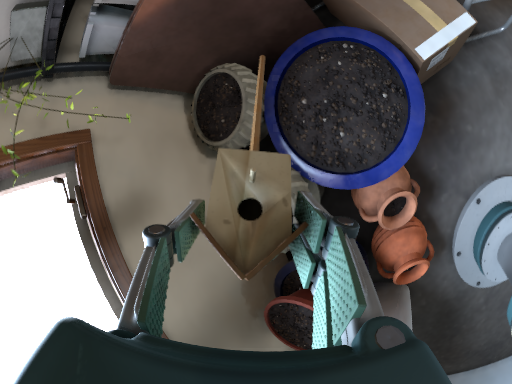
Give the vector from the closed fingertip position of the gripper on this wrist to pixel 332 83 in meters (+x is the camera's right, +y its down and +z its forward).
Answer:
(0.213, -0.322, 0.281)

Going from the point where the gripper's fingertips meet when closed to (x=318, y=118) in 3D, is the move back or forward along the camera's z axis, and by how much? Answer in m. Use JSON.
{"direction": "forward", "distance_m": 0.335}

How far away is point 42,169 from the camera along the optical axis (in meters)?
0.384

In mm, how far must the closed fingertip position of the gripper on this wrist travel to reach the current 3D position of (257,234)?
30

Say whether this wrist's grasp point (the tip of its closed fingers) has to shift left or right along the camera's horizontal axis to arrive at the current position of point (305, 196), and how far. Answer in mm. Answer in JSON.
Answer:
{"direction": "right", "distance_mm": 49}

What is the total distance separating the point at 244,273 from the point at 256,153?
0.101m

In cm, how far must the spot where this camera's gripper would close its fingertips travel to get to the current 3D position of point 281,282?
67.4

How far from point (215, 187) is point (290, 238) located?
7.1 cm

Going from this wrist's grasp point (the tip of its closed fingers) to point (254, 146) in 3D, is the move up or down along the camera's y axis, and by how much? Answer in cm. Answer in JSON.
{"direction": "up", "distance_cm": 7.8}

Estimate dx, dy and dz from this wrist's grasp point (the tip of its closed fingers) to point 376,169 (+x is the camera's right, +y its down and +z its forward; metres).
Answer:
(0.335, -0.091, 0.299)

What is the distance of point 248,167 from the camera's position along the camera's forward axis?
6.57 inches

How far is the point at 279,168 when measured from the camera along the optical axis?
0.553ft

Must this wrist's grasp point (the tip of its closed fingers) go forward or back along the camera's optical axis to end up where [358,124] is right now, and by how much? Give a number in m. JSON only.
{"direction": "forward", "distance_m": 0.278}

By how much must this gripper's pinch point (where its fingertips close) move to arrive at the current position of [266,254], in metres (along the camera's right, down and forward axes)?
(0.014, 0.016, -0.035)

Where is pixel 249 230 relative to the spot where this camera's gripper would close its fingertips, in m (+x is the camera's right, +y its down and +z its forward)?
(0.002, -0.001, -0.028)

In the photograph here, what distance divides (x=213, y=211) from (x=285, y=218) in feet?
0.182

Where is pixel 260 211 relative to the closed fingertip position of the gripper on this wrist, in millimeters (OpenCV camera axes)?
(11, -8, 42)

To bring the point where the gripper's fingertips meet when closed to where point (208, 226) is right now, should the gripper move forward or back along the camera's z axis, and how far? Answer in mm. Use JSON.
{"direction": "back", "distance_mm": 29}

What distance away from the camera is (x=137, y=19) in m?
0.351

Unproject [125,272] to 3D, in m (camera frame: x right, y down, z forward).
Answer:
(-0.382, 0.236, 0.463)
